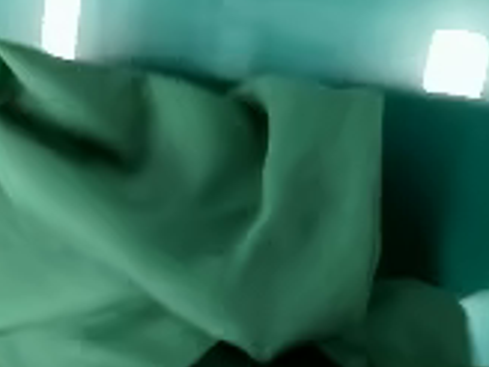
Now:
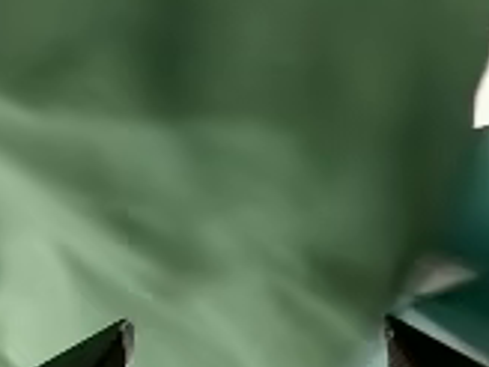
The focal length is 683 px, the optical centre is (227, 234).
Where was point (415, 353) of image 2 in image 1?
moved
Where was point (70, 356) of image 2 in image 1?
on the gripper
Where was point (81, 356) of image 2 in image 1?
on the gripper
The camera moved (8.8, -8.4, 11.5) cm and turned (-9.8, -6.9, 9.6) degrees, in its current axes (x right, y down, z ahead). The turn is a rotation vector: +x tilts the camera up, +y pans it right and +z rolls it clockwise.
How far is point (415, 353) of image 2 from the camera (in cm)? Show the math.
Match in image 1: it moved, so can't triangulate
Depth ≈ 12.8 cm
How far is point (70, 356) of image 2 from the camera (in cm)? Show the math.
Match in image 1: it moves with the camera, so can't triangulate
Depth ≈ 14.2 cm
